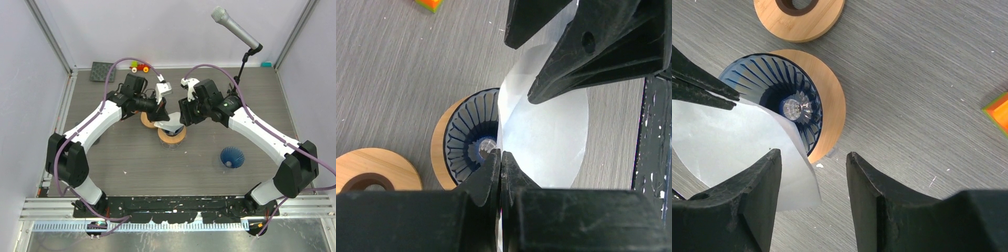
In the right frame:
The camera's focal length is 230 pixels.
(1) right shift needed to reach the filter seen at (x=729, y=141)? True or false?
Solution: False.
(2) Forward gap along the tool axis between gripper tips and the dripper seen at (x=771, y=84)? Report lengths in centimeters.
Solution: 9.1
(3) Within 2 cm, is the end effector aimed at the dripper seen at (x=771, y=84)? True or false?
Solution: False.
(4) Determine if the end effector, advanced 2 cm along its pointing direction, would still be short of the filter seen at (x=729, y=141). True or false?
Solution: False.
